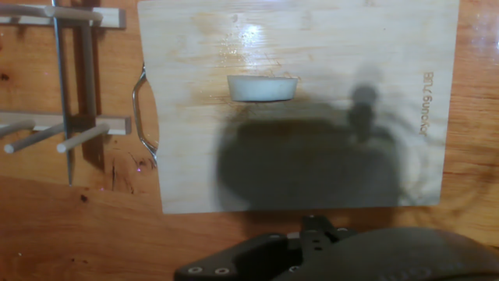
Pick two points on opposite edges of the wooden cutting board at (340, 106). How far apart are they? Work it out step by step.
True size ~ 32.5 cm
Edge pixels: (157, 106), (448, 106)
Size in pixels = 448 - 157 = 291 px
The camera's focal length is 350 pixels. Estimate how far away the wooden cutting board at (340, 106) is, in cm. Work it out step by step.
Distance = focal length * true size / size in pixels = 350 * 32.5 / 291 = 39.1 cm
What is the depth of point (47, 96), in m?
0.411
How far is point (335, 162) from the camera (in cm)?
40.9
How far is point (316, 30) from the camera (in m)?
0.377
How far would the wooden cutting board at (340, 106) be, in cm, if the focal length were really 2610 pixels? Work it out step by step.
Distance = focal length * true size / size in pixels = 2610 * 32.5 / 291 = 291.5 cm
